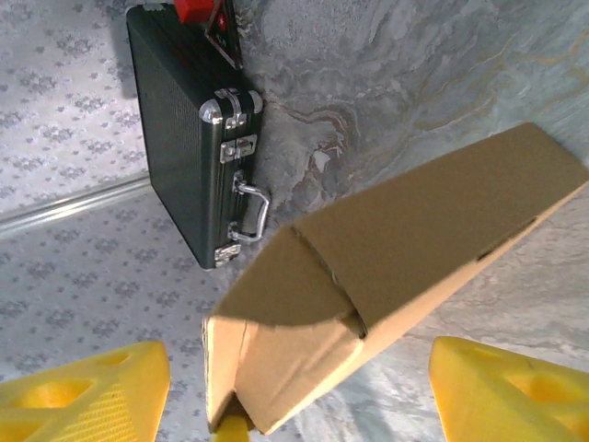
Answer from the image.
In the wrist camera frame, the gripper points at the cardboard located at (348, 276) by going up.
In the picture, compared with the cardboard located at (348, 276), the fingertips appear lower.
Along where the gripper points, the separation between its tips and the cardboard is 0.009 m.
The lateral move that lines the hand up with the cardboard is 0.013 m to the right.
